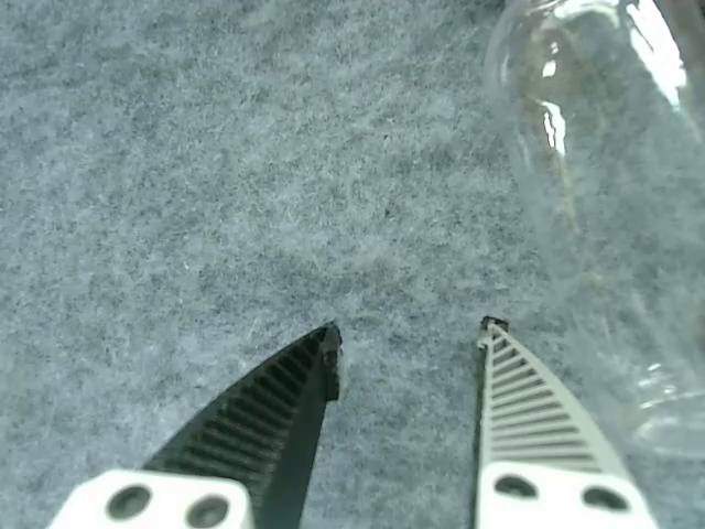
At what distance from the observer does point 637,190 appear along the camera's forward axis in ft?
0.393

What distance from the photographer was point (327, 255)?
13.8 centimetres

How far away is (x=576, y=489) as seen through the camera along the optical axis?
73 millimetres

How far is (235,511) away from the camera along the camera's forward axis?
0.233 ft

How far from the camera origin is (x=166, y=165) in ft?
0.502

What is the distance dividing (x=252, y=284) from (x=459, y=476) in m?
0.075

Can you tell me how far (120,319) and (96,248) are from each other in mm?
24

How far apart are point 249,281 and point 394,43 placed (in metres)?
0.078

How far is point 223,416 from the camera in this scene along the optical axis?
9.5 cm

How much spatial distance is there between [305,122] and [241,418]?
84 mm

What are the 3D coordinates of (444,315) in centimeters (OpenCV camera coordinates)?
(2.4, 1.3, 12.9)

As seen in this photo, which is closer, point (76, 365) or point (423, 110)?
point (423, 110)

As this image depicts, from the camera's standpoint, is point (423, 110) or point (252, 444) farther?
point (423, 110)

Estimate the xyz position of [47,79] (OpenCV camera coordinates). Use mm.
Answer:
(-102, -62, 167)

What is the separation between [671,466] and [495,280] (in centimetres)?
5.8

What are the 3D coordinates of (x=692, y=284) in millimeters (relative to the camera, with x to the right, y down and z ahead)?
(79, 5, 115)

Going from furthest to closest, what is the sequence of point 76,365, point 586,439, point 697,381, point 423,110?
point 76,365 > point 423,110 > point 697,381 > point 586,439

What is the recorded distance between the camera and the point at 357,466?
13.2 cm

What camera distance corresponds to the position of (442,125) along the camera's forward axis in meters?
0.132

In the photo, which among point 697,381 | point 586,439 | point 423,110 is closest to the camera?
point 586,439

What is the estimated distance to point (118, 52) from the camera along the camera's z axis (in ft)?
0.525
